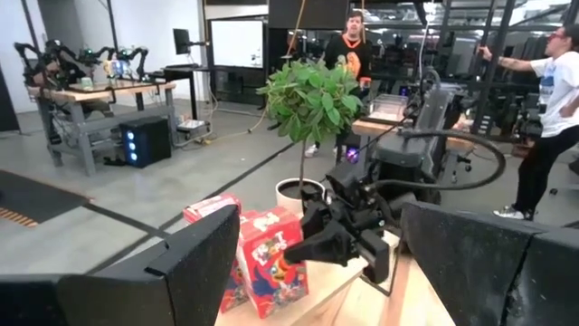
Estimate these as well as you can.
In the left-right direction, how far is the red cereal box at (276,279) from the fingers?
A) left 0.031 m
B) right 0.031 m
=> A
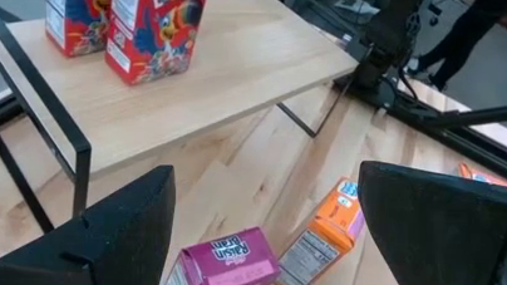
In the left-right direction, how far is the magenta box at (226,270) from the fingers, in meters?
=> left 0.012 m
